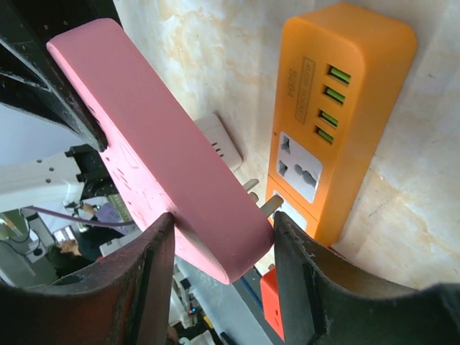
Test item: indicate whether the orange charger block @ (348, 47) is located left or right of the gripper.
Answer: right
Along the gripper's pointing direction, how far is the fingertip plane from the orange charger block @ (348, 47) in m? Roughly is fine. Digits only.
Answer: 0.03
